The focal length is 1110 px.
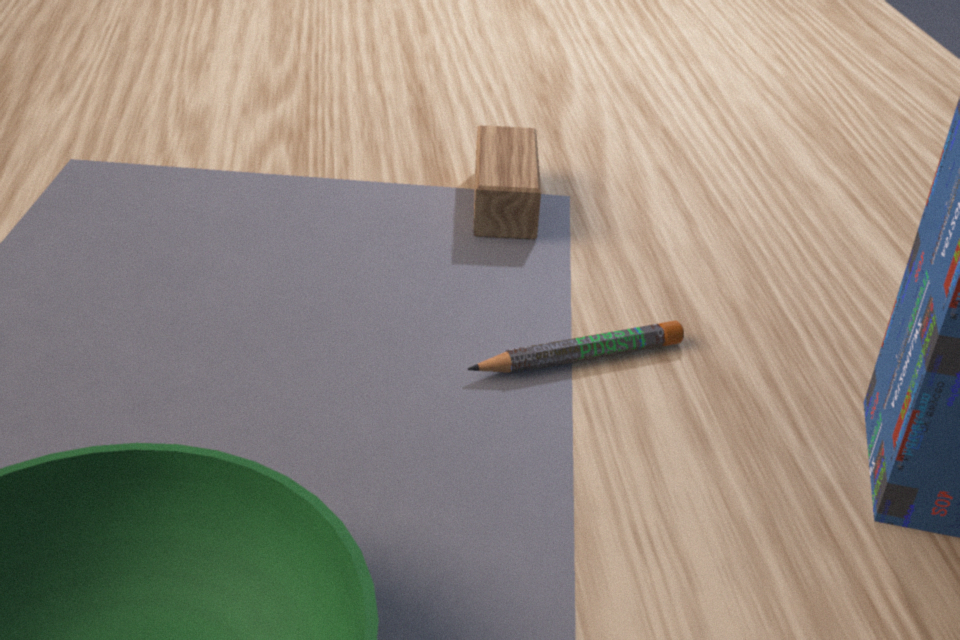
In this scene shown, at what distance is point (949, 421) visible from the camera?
0.337 metres

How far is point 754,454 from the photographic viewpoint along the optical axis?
0.390m

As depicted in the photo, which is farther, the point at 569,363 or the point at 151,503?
the point at 569,363

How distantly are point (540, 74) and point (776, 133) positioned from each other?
147 mm

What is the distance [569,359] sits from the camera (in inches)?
16.70

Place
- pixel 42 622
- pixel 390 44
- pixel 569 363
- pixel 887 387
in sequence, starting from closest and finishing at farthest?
pixel 42 622
pixel 887 387
pixel 569 363
pixel 390 44

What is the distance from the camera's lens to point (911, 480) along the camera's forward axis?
352 millimetres

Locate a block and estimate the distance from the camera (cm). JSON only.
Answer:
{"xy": [507, 183], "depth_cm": 49.4}

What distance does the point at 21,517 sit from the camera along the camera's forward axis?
1.025ft

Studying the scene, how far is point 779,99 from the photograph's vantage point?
660 millimetres

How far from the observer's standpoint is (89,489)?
0.319 meters

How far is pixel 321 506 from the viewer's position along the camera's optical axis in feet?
0.994

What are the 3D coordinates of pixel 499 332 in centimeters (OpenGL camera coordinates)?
(0.8, -0.5, -44.4)

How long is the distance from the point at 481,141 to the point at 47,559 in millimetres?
291

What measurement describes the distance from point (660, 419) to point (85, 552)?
201 millimetres

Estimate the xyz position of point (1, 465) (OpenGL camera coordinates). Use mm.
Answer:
(-158, -48, -366)

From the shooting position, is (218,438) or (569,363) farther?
(569,363)

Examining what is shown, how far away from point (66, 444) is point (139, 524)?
7.0cm
